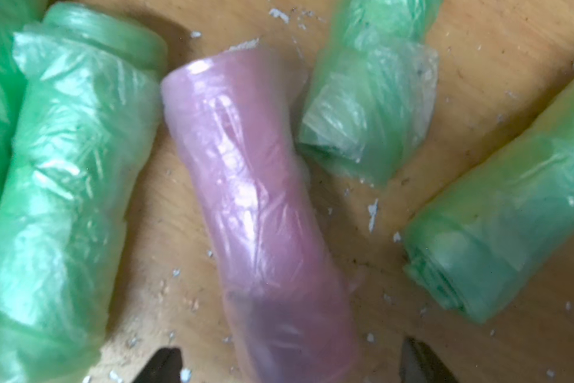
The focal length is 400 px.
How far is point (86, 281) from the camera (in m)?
0.115
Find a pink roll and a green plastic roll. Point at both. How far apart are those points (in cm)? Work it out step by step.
Pink roll: at (288, 313), depth ~ 11.7 cm
Green plastic roll: at (484, 235), depth ~ 13.2 cm
Difference across the image ~ 6.8 cm
Depth difference = 13.2 - 11.7 = 1.5 cm
Distance = sqrt(difference across the image**2 + depth difference**2) = sqrt(6.8**2 + 1.5**2) = 7.0 cm
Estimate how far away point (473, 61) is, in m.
0.171
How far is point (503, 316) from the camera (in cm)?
16.3
